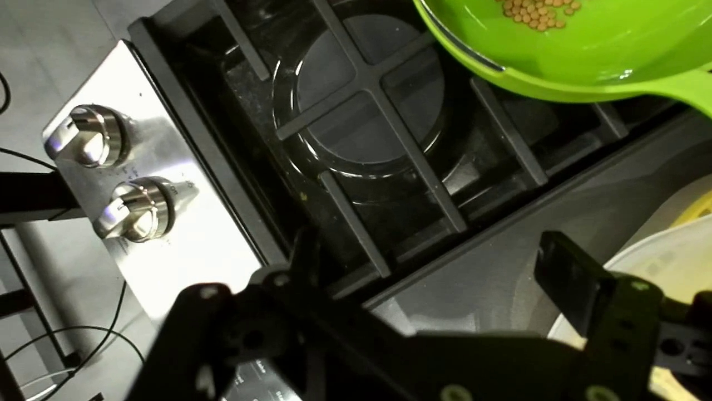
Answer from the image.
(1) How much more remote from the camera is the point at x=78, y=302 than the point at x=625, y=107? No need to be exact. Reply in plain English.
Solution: By about 45 inches.
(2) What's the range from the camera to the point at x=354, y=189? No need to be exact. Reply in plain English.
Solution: Depth: 12 inches.
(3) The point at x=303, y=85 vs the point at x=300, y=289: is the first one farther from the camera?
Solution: Yes
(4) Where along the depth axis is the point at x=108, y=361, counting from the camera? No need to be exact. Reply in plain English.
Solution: Close to 55 inches.
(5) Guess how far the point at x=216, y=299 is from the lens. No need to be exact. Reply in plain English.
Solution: I'd say 4 inches.
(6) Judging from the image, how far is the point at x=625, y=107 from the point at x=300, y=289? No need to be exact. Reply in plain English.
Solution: Estimated: 10 inches.
